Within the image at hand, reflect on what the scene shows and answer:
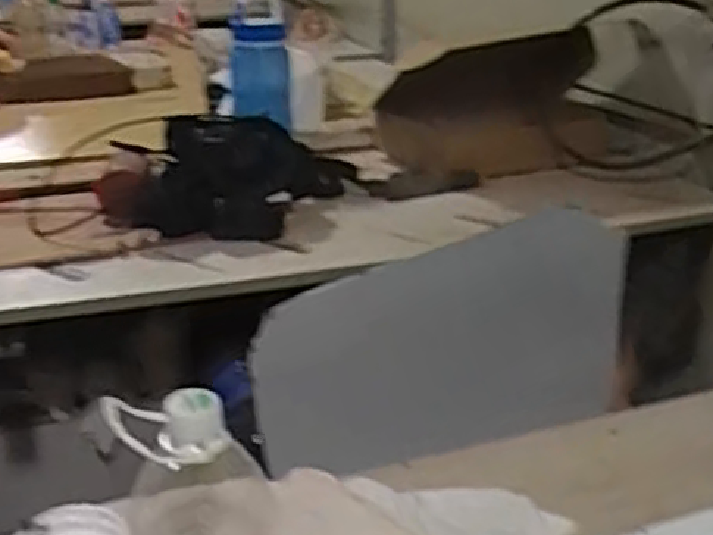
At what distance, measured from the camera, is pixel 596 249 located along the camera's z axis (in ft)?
4.482

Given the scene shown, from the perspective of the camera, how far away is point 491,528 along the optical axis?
677mm

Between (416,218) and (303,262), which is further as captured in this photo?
(416,218)

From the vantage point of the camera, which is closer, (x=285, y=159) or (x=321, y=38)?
(x=285, y=159)

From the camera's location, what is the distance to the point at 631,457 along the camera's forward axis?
780mm

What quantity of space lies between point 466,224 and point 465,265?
5.06 inches

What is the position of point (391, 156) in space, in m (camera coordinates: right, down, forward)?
(0.061, -0.192, 1.641)

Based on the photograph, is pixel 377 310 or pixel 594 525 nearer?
pixel 594 525

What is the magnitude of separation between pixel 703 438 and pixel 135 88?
173.1 centimetres

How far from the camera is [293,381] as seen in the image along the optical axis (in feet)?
4.370

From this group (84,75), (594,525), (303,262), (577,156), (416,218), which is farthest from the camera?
(84,75)

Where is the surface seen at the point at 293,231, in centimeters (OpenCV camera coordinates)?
(-9.1, -5.2, 136.1)

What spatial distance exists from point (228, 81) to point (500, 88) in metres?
0.489

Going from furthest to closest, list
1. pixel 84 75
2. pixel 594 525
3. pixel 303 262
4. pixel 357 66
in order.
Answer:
pixel 357 66 → pixel 84 75 → pixel 303 262 → pixel 594 525

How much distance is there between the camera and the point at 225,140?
58.53 inches

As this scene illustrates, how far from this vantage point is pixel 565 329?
1462 millimetres

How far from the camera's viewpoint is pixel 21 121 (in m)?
2.110

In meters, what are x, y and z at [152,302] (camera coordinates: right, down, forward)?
(-0.257, 0.043, 1.192)

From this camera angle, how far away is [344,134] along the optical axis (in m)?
1.756

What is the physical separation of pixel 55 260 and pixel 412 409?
1.892 ft

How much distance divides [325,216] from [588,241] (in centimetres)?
39.1

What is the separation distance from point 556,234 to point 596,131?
341 mm

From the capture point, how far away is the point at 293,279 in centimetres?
124.4
